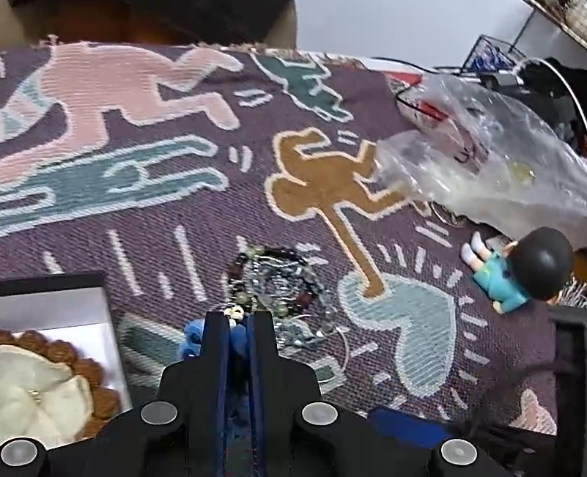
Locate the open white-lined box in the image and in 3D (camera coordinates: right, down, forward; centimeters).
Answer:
[15,306], at (-14.0, 3.7, 19.7)

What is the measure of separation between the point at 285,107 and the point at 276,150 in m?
0.077

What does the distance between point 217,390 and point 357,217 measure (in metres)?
0.317

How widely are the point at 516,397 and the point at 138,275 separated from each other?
31.2cm

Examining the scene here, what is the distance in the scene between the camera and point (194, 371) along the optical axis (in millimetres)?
95

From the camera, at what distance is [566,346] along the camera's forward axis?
16.0cm

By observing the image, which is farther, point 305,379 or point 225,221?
point 225,221

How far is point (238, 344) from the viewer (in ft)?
0.377

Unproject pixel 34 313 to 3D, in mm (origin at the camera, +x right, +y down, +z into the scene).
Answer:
(-133, 42, 205)

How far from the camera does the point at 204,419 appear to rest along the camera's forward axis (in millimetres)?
82

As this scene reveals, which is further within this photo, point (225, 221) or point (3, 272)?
point (225, 221)

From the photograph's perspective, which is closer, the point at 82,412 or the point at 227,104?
the point at 82,412

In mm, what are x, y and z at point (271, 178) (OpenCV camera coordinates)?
(-19, -51, 386)

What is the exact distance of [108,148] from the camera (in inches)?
13.30

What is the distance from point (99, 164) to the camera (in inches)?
12.78

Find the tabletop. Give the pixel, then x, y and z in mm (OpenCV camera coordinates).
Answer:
[100,226], at (-133, -7, 291)

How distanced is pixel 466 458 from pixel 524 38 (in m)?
0.931

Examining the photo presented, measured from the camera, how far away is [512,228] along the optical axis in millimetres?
397

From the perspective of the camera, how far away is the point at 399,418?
0.862 ft
